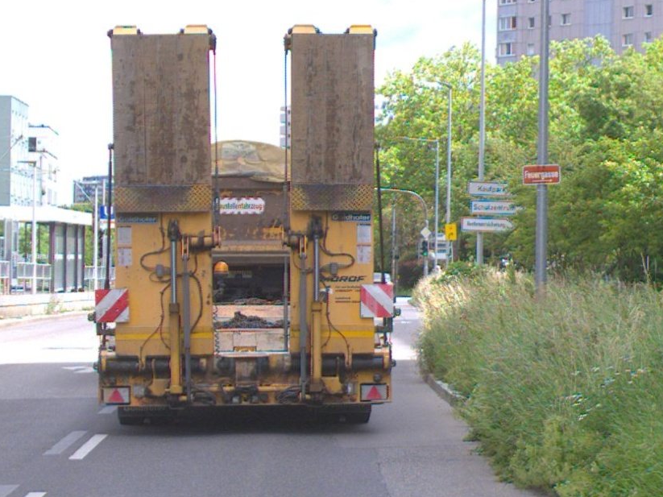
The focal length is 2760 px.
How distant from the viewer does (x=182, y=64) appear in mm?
23057

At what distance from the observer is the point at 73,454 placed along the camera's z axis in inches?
855

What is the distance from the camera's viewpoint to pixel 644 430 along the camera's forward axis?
14633 millimetres

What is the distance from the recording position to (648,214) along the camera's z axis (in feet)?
151

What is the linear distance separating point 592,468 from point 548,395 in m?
2.87

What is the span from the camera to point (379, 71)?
2317 centimetres

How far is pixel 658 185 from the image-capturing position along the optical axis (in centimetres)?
4546

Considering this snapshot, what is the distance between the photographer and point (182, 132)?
23.1m

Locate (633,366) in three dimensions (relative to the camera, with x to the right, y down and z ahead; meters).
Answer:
(1.80, 0.70, 16.42)

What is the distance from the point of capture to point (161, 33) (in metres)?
23.1

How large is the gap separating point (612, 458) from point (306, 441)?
26.9 ft

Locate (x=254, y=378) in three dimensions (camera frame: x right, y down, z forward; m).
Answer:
(-0.66, 1.09, 23.50)

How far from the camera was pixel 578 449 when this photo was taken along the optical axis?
1644 cm

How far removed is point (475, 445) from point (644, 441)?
803 cm

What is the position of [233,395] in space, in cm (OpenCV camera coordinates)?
(-83, 123, 2329)
